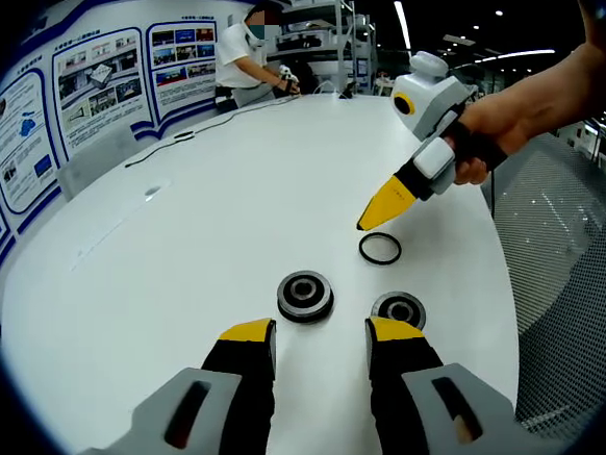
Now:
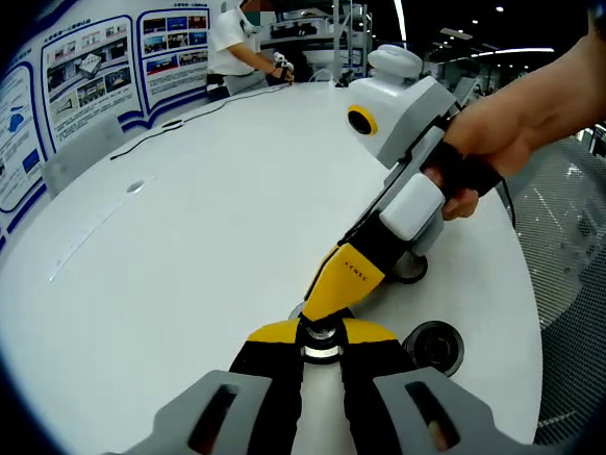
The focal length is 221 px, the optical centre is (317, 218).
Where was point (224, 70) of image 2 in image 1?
[231, 83]
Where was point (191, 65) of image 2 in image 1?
[199, 77]
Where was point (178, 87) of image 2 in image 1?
[187, 99]
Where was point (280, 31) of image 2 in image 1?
[286, 44]
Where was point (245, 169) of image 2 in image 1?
[251, 176]
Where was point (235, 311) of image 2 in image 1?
[239, 284]
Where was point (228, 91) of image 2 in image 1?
[236, 103]
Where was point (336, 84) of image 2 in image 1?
[340, 96]
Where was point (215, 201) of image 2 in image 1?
[225, 202]
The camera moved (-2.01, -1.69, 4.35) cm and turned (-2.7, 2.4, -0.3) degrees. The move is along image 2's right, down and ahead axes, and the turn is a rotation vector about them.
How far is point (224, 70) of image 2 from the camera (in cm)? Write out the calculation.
In image 1: (231, 83)
Lens distortion: too large to triangulate
Depth by eye: about 109.0 cm
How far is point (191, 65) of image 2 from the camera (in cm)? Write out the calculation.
In image 1: (199, 77)
Lens distortion: too large to triangulate
Depth by eye: about 165.7 cm
